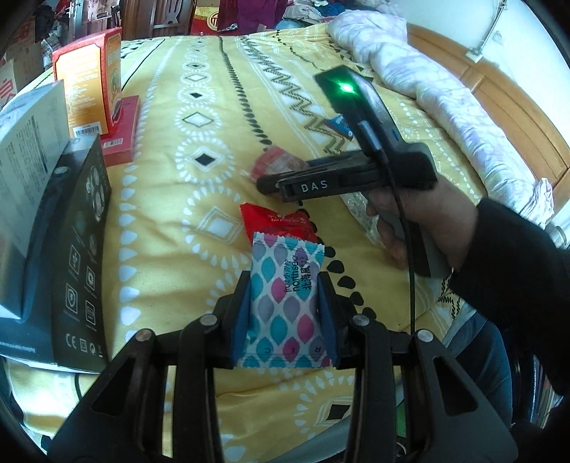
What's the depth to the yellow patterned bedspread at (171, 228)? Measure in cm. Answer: About 18.1 centimeters.
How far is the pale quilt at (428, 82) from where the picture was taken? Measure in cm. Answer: About 53.1 centimeters.
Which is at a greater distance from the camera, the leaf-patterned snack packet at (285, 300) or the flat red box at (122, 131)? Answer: The flat red box.
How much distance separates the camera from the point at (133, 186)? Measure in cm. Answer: About 19.2 centimeters.
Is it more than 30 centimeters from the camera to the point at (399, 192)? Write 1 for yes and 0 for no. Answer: 0
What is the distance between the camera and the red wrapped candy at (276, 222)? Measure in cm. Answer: About 19.8 centimeters.
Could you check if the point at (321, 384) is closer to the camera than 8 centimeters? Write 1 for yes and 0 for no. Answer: 0
